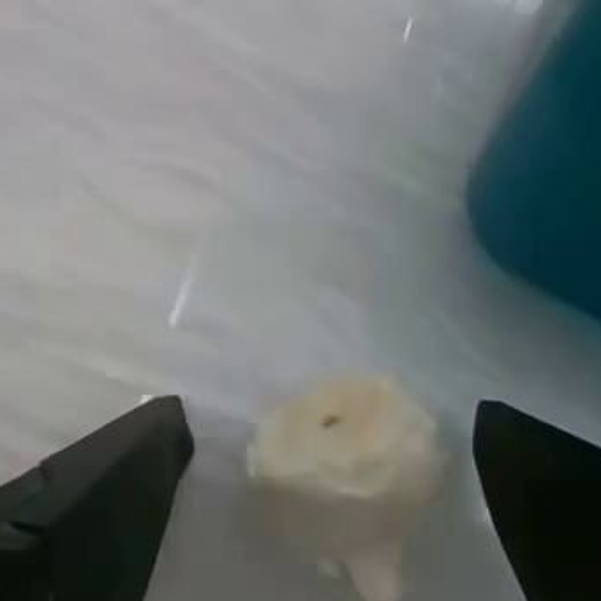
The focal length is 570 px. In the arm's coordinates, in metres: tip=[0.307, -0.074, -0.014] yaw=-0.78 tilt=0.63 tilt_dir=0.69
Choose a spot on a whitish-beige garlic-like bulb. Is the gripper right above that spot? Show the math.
Whitish-beige garlic-like bulb: pixel (341, 448)
Spot straight below the gripper: (333, 416)
Offset right in the picture ≈ -0.001 m
Offset up in the picture ≈ -0.007 m
Picture right, in the arm's axes = (cos(yaw), sin(yaw)) = (cos(-0.78), sin(-0.78)) = (0.711, -0.703)
Picture up, in the arm's axes = (-sin(yaw), cos(yaw)) = (0.703, 0.711)
Move = offset right * picture right + offset up * picture up = -0.001 * (0.711, -0.703) + (-0.007) * (0.703, 0.711) = (-0.006, -0.004) m
Goal = tip + move = (0.307, -0.074) + (-0.006, -0.004) = (0.301, -0.078) m
Length of the move = sqrt((-0.006)^2 + (-0.004)^2) = 0.007 m
Lined up (within 0.02 m)? 0.007 < 0.02, so yes
